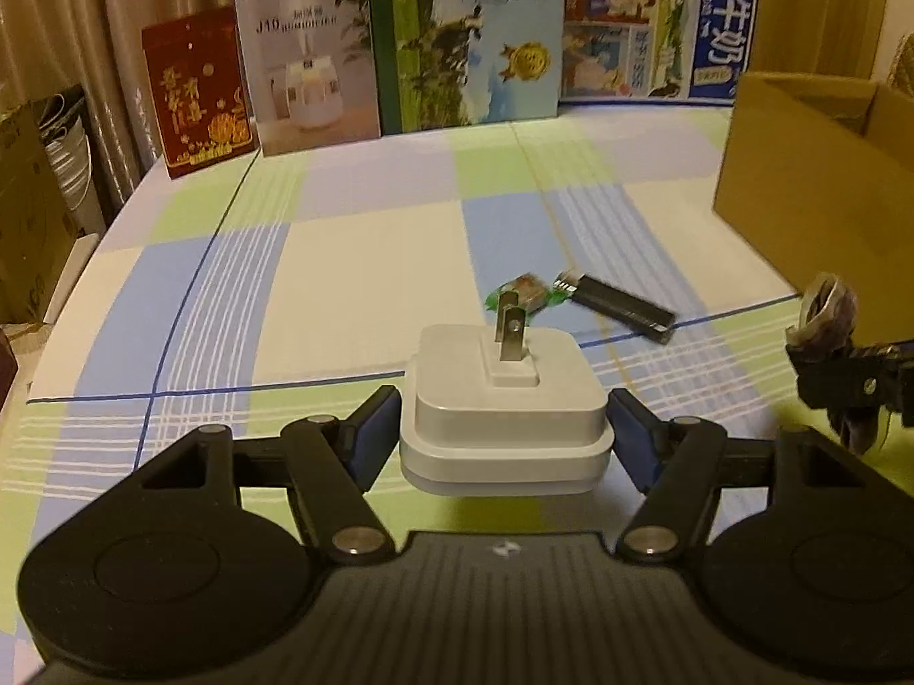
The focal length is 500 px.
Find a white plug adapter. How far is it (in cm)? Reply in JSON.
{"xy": [509, 407], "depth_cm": 12.7}
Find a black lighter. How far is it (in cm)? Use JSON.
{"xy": [619, 307], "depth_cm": 31.2}
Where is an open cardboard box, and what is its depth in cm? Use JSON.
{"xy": [853, 200], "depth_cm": 26.0}
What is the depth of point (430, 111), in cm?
52.2
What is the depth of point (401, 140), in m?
0.517
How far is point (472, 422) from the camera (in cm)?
12.6
